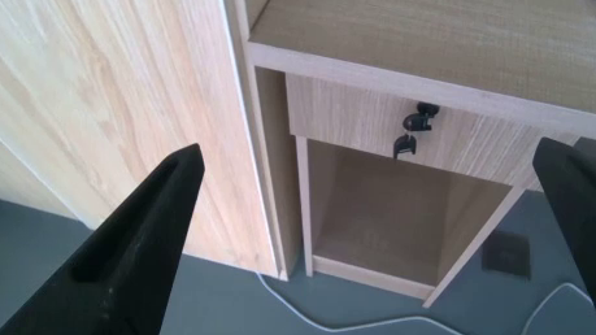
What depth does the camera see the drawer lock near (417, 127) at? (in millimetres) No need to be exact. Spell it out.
Three hundred ninety-two millimetres
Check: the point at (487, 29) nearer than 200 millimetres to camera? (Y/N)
N
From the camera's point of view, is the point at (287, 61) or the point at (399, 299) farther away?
The point at (399, 299)
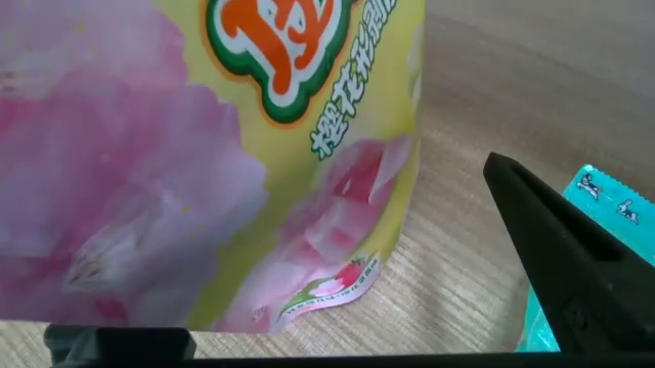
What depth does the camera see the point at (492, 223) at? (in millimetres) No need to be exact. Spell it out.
One hundred eighty-six millimetres
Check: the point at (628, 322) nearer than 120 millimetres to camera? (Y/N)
Y
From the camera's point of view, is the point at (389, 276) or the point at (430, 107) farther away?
The point at (430, 107)
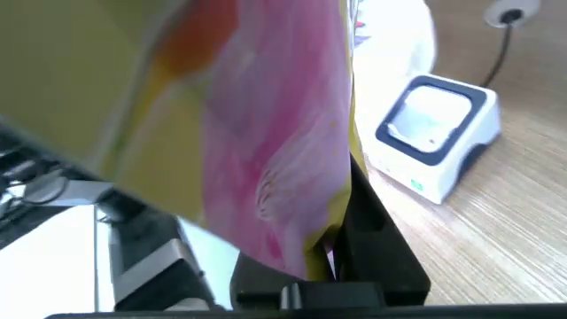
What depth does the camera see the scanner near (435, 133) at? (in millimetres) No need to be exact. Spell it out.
Three hundred one millimetres
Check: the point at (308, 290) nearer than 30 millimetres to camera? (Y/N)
N
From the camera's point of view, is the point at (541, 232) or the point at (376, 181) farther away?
The point at (376, 181)
